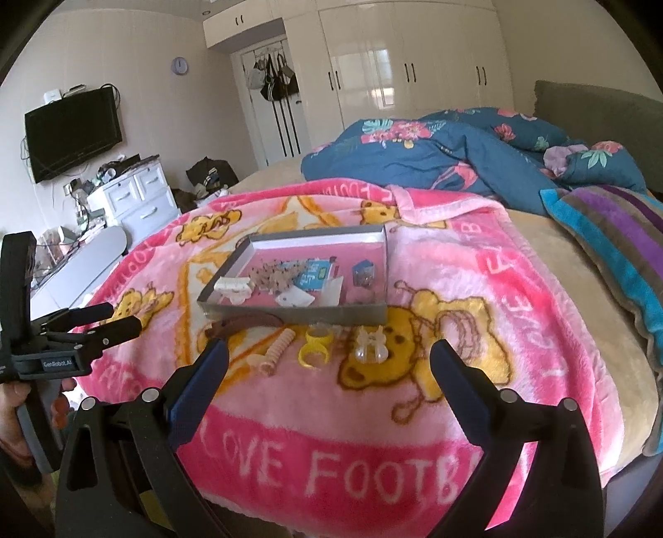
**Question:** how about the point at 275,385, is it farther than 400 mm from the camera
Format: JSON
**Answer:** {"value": false}

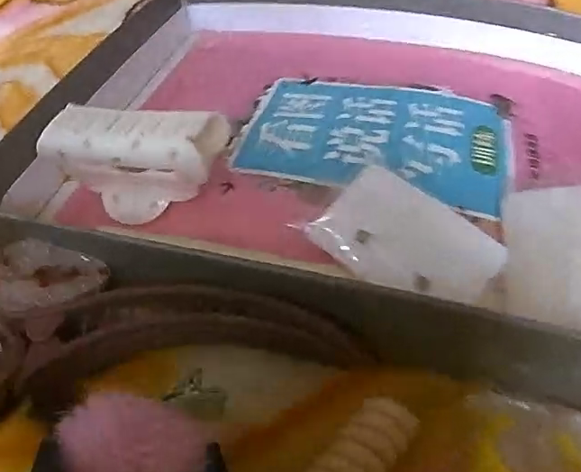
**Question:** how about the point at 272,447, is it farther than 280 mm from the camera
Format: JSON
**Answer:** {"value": false}

